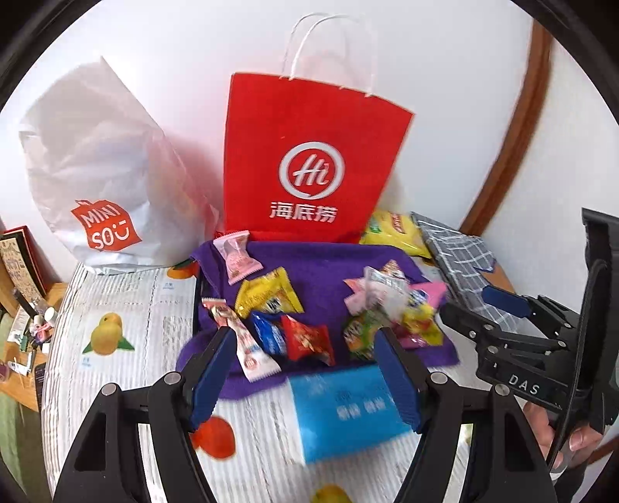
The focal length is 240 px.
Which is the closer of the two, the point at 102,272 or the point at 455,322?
the point at 455,322

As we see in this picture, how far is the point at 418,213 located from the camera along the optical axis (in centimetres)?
55.4

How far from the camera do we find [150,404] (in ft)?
0.187

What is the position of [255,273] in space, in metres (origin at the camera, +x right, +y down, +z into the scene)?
(-0.075, 0.007, 0.351)

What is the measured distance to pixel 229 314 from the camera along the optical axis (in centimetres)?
26.2

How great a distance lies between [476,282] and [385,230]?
0.851ft

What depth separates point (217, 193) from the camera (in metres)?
0.393

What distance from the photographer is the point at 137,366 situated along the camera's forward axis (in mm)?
215

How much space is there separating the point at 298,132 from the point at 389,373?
260mm

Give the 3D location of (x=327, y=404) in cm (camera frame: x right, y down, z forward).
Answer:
(2.0, 12.2, 18.8)

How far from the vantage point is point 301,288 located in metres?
0.350

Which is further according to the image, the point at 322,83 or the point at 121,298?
the point at 121,298

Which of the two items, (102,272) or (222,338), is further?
(102,272)

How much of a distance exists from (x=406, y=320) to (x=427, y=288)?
58mm

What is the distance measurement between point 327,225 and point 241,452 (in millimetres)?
325

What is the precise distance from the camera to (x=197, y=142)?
1.057ft

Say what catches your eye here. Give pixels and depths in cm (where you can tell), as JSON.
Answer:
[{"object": "blue packet", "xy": [345, 410], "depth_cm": 18.6}, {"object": "white shopping bag", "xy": [101, 186]}, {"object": "pink packet", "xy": [237, 256], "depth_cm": 32.8}, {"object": "purple cloth", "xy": [322, 267], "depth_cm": 38.4}, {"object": "fruit-print tablecloth", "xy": [128, 310], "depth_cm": 25.9}, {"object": "red paper bag", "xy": [309, 155], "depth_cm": 27.2}]

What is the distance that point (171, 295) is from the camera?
0.959ft
